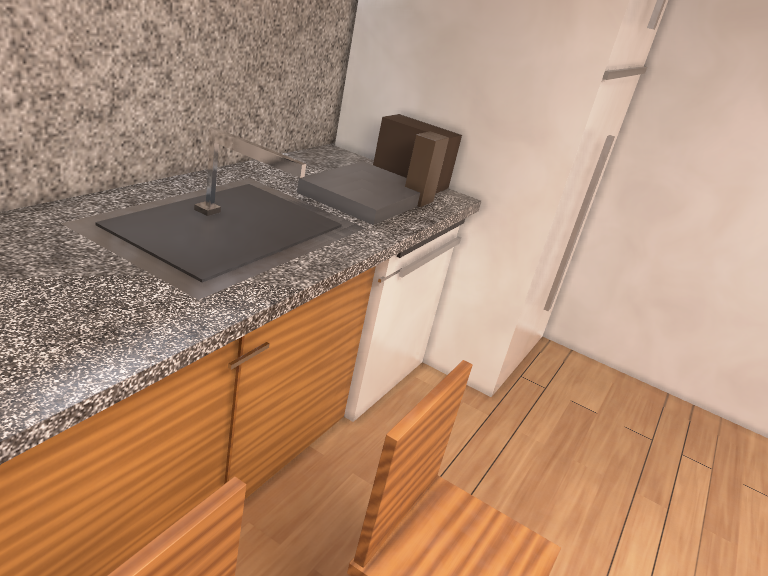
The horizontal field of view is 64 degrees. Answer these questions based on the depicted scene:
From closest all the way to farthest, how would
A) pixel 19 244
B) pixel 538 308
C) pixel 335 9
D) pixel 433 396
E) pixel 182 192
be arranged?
pixel 433 396 → pixel 19 244 → pixel 182 192 → pixel 335 9 → pixel 538 308

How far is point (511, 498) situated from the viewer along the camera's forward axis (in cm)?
248.8

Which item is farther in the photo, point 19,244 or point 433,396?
point 19,244

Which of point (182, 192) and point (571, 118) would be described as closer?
point (182, 192)

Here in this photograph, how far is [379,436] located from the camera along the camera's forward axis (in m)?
2.658

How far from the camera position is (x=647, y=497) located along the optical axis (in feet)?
8.700

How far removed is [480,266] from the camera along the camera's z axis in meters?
2.877

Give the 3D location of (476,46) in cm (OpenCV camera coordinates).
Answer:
(38.5, -100.6, 257.0)

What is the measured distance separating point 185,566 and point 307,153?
2135 mm

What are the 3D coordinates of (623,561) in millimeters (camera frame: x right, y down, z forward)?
(898, 1026, 2315)

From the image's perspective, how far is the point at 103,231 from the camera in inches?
71.36

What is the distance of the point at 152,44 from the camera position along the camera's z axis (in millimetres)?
2002

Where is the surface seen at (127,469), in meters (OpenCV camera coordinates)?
(-0.659, 0.466, 1.585)

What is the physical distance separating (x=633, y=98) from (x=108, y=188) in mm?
2460

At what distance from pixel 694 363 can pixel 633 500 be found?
1.048 meters

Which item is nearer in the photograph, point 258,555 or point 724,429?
point 258,555

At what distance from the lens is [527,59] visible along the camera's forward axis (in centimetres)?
248.1

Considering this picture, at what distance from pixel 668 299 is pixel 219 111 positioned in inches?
96.17

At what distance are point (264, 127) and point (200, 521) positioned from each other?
193.1 cm

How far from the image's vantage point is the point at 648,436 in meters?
3.042

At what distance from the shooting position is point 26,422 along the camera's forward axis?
1115 millimetres

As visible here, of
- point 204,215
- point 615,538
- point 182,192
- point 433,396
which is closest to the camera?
point 433,396

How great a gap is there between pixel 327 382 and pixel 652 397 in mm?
1941
